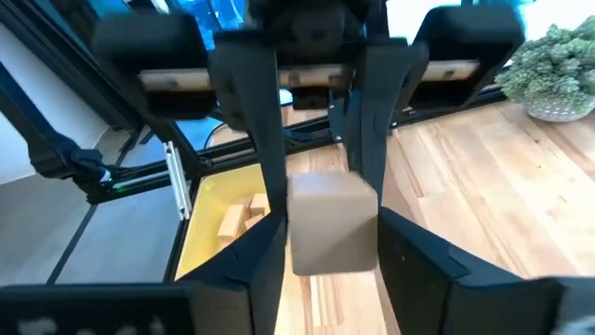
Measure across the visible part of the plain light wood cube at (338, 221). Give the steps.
Actual size ≈ 2.8 cm
Edges: (289, 225), (376, 219)
Apparent size = √((376 − 289)² + (225 − 219)²) = 87 px
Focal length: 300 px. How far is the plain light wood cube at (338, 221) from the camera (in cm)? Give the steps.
Distance from the camera = focal length × actual size / apparent size = 300 × 2.8 / 87 = 9.7 cm
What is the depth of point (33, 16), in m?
2.03
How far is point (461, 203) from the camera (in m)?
0.44
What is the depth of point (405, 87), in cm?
14.4
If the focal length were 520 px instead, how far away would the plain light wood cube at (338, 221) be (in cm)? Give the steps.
Distance from the camera = focal length × actual size / apparent size = 520 × 2.8 / 87 = 16.7 cm
